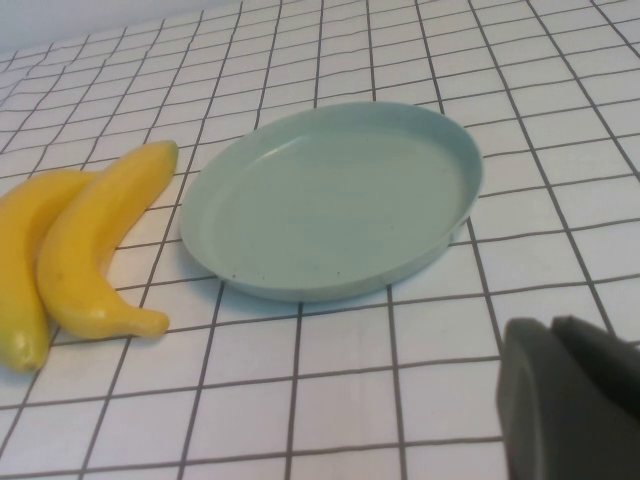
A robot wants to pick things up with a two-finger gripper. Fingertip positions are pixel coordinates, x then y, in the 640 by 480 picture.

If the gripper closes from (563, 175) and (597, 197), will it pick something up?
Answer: No

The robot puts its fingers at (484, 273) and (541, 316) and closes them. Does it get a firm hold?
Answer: No

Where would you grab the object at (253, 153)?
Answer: [[424, 234], [471, 269]]

